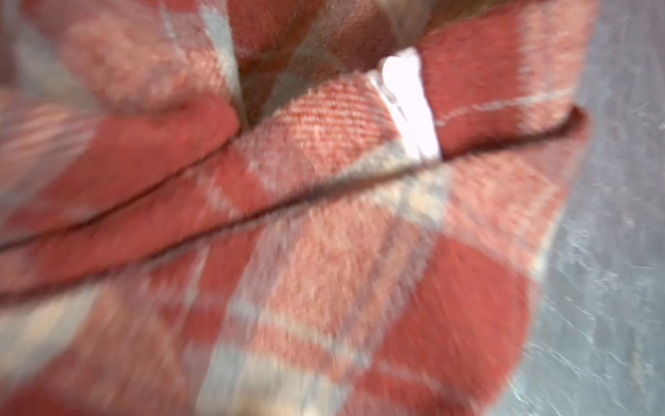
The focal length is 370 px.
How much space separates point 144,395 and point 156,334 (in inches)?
0.55

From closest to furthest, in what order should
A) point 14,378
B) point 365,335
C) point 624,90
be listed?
point 14,378 < point 365,335 < point 624,90

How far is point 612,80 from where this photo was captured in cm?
28.5

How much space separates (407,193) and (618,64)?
28.2 centimetres

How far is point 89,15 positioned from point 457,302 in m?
0.120

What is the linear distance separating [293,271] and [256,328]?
0.056ft

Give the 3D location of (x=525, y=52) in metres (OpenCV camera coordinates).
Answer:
(0.052, -0.039, 0.110)

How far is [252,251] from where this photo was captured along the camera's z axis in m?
0.096

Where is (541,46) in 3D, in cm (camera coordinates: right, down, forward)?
(5.7, -4.1, 11.0)

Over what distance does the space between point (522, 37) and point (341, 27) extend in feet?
0.201

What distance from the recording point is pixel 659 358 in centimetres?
22.8

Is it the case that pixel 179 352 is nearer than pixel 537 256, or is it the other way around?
pixel 179 352

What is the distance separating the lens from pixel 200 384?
0.091m

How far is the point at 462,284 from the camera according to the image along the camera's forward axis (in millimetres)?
108

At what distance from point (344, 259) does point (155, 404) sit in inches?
2.31

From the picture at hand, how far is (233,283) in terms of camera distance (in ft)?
0.310

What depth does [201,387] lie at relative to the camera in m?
0.091

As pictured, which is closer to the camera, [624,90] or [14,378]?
[14,378]

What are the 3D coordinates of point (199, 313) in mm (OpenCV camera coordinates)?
(-34, 25, 92)

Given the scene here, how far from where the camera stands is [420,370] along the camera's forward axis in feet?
0.347

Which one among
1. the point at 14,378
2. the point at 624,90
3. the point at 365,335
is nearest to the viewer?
the point at 14,378

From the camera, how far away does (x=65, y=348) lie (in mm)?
80

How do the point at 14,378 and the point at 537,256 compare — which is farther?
the point at 537,256
